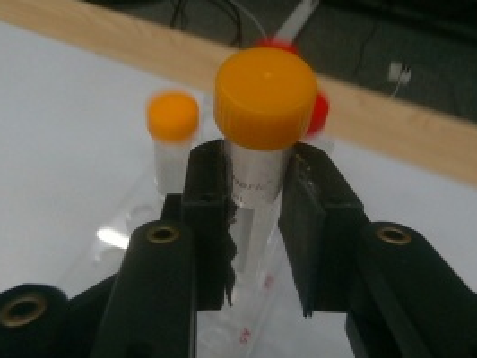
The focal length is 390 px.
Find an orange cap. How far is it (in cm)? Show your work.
Position in the image: (266, 88)
Edge pixels: (266, 47), (266, 149)
Apparent span = 149 - 47 = 102 px
Real span ~ 1.8 cm
Depth = focal length * real span / apparent span = 390 * 1.8 / 102 = 6.9 cm
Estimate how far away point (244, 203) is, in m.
0.09
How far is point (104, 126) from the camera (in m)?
0.31
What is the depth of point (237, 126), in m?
0.07
